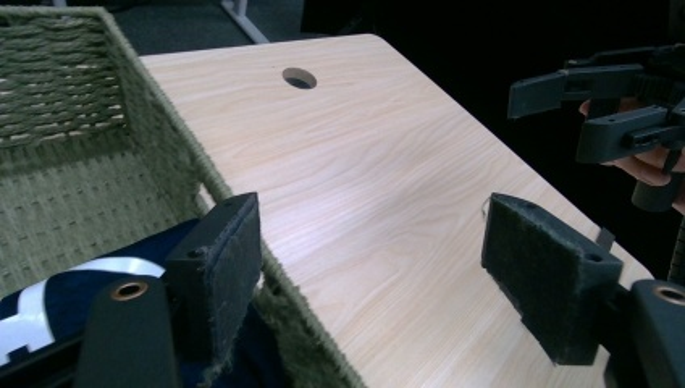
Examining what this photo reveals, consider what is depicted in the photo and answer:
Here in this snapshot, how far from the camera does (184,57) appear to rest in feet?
1.43

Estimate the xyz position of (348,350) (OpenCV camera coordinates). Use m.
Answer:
(0.004, 0.124, 0.279)

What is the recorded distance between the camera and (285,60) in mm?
506

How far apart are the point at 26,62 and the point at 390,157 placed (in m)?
0.35

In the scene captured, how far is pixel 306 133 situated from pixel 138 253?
0.836 feet

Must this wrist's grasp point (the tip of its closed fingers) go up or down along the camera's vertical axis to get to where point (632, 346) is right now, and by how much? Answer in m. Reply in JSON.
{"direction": "down", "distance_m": 0.019}

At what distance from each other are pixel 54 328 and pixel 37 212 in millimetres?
136

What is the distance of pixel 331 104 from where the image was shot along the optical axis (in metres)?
0.48

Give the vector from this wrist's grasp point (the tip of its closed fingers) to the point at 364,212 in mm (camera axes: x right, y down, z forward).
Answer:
(13, 12, 261)

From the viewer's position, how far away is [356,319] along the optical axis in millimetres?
297

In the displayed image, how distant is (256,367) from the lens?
0.19 m

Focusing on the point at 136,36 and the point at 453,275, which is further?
the point at 136,36

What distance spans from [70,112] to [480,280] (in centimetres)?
41.5

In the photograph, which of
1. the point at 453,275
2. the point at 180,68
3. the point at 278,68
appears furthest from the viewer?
the point at 278,68

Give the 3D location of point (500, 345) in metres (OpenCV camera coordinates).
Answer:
(0.149, 0.143, 0.330)

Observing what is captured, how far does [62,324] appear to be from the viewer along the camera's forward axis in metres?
0.17

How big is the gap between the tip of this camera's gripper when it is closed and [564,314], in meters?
0.06

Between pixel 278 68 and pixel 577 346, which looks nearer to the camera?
pixel 577 346

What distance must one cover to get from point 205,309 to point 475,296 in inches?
13.43

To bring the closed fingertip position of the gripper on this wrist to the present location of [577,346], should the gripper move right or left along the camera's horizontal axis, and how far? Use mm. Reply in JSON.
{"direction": "right", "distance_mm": 39}

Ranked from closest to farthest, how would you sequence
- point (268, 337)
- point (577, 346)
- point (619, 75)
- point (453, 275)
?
point (577, 346), point (268, 337), point (619, 75), point (453, 275)

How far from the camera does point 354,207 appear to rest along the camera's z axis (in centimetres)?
37.4

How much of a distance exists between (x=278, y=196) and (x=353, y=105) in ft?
0.67

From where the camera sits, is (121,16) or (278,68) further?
(121,16)

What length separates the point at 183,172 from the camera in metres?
0.23

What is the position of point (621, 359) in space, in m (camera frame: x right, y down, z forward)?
(0.051, 0.031, 0.064)

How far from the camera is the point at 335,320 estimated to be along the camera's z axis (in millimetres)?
290
